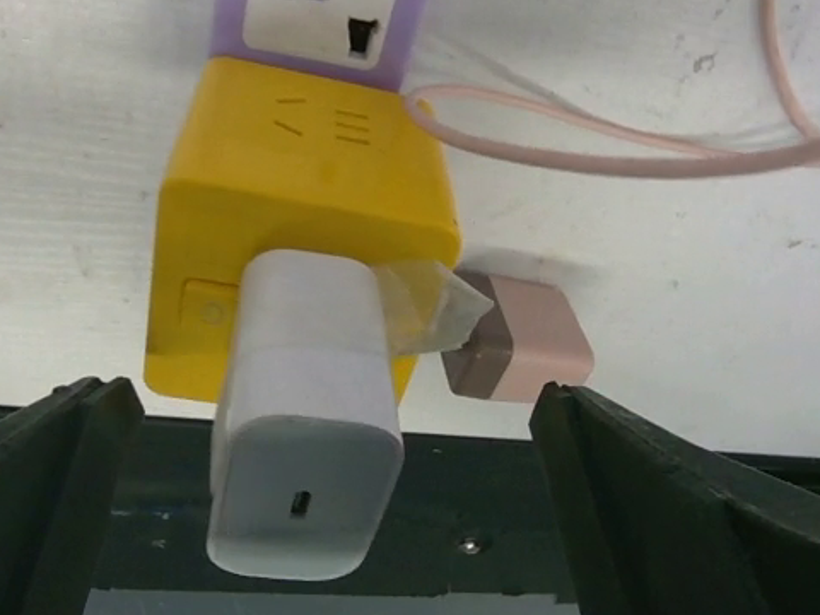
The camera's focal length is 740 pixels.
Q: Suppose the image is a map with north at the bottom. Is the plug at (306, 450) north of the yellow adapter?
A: yes
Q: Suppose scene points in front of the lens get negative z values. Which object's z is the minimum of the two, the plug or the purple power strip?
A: the purple power strip
